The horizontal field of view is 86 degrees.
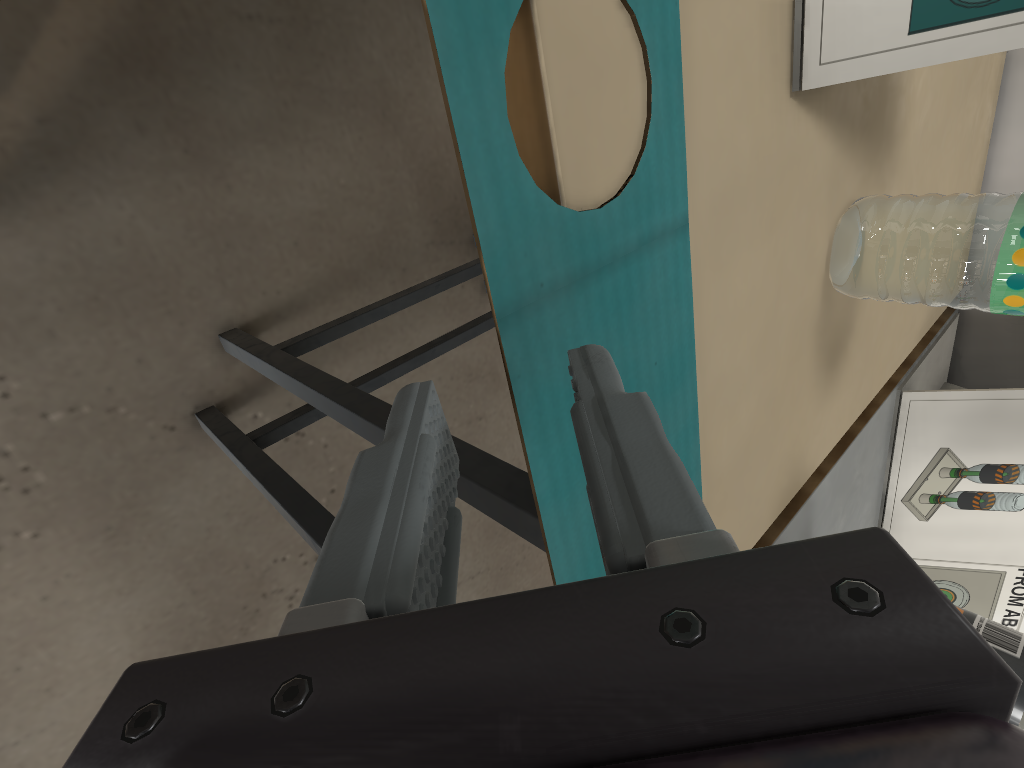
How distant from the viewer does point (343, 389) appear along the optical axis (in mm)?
569

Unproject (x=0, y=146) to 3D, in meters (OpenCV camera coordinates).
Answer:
(-0.605, -0.281, 0.647)

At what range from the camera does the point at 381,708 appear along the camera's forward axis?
57 mm

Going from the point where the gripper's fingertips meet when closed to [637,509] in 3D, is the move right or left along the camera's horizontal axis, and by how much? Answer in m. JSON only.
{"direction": "right", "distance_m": 0.020}

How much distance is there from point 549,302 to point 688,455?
128mm

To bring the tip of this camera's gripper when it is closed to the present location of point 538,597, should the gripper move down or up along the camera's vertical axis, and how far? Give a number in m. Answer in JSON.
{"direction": "down", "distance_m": 0.019}

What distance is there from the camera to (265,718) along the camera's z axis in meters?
0.06

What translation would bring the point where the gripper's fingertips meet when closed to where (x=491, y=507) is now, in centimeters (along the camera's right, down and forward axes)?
(-1.4, 8.0, 22.8)

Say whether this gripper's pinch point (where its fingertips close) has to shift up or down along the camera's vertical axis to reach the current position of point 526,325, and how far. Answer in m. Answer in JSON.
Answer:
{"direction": "up", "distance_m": 0.025}

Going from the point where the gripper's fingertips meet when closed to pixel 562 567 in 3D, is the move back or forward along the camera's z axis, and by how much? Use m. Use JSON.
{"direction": "forward", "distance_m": 0.060}

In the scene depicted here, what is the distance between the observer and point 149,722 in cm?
6.1

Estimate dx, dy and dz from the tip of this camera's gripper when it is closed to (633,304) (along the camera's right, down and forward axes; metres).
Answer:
(0.046, -0.037, 0.053)

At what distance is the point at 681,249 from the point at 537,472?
10.7 centimetres

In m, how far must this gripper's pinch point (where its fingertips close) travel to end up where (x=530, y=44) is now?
0.10

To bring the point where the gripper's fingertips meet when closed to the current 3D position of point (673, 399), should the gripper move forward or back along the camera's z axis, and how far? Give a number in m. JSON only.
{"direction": "forward", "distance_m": 0.088}

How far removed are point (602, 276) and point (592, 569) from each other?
0.12m

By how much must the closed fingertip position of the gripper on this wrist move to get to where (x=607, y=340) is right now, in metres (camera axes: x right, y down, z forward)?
(0.035, -0.022, 0.047)

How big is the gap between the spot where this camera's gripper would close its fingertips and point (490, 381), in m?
1.10

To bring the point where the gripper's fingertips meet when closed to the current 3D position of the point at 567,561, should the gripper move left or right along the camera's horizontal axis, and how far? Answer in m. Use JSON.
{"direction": "right", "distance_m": 0.022}

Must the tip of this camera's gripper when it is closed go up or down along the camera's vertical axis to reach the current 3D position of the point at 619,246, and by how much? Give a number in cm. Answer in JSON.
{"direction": "up", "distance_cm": 5.5}
